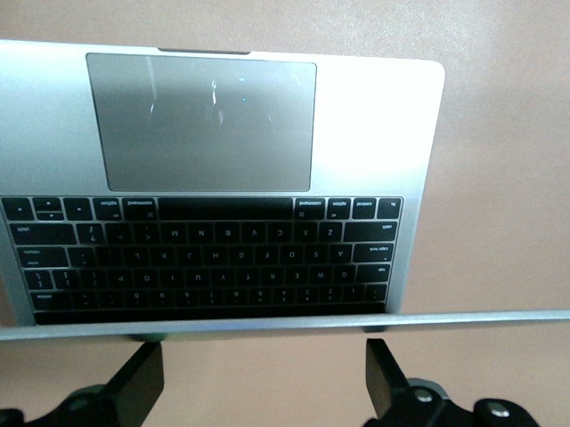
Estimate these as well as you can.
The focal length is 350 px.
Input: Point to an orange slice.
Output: No orange slice visible
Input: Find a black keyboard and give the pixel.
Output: (206, 253)
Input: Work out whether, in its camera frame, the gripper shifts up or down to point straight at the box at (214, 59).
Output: Not in frame
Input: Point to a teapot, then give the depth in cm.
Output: Teapot not found
